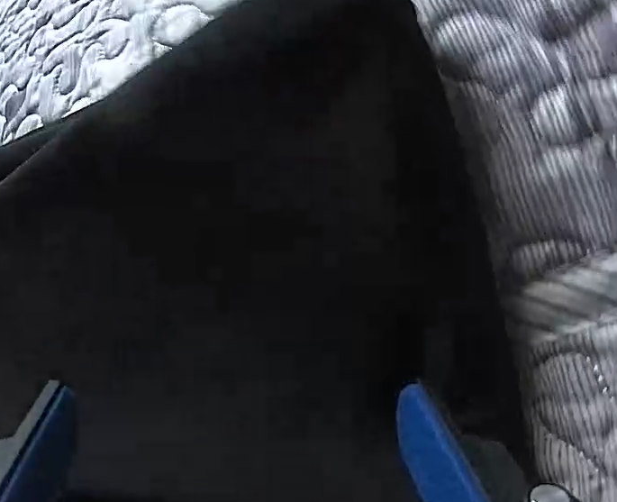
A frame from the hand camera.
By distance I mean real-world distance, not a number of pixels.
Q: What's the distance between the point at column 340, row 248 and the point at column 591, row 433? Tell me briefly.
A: Roughly 78 millimeters.
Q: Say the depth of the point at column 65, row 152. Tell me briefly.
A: Somewhere near 170 millimeters.
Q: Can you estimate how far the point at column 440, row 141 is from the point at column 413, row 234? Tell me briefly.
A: About 24 millimeters apart.
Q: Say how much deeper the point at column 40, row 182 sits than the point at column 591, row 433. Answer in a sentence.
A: Depth difference is 64 millimeters.
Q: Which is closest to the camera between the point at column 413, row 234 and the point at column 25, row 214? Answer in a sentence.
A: The point at column 413, row 234 is closest.
